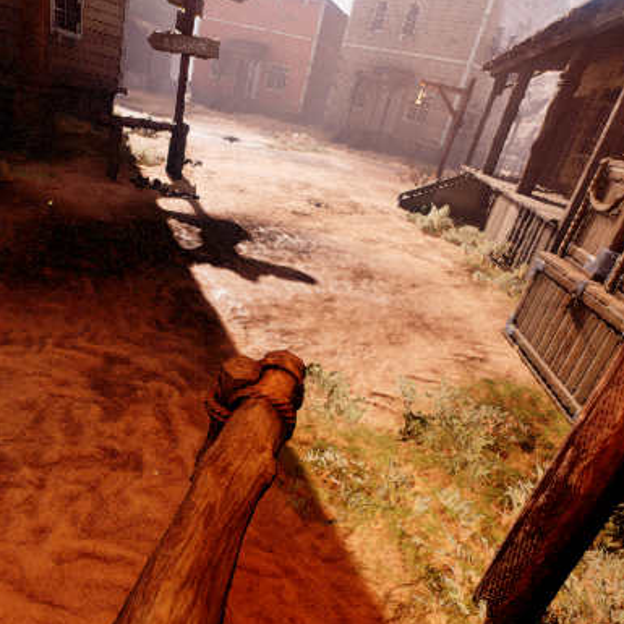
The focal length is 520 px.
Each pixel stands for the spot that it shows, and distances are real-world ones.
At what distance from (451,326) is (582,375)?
151 cm

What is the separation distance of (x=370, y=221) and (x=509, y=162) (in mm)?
35597

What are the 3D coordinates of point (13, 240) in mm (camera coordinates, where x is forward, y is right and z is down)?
(4620, -2769, -653)

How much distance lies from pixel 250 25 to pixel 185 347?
35.3 meters

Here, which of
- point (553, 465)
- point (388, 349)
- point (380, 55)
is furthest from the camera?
point (380, 55)

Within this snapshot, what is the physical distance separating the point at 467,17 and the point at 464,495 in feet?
99.9

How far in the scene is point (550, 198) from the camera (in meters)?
11.1

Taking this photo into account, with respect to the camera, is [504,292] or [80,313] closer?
[80,313]

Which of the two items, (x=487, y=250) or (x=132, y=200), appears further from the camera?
(x=487, y=250)

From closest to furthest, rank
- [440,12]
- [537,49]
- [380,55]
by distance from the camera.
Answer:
[537,49] → [440,12] → [380,55]

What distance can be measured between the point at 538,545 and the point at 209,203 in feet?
23.2

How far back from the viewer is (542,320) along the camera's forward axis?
16.2 ft

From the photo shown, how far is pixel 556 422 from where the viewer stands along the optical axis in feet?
13.0

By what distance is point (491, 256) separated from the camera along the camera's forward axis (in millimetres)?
8919

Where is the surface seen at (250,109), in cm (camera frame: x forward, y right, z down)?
(3421, -410, -1278)

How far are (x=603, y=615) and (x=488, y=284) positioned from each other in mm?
5620

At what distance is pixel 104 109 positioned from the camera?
1287cm

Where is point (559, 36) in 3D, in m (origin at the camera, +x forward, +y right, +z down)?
(9.83, 4.16, -4.64)

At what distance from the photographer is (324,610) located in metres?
1.89

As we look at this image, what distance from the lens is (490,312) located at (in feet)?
20.8

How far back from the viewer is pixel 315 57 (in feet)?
111

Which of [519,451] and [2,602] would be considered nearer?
[2,602]

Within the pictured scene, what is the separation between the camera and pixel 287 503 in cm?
238
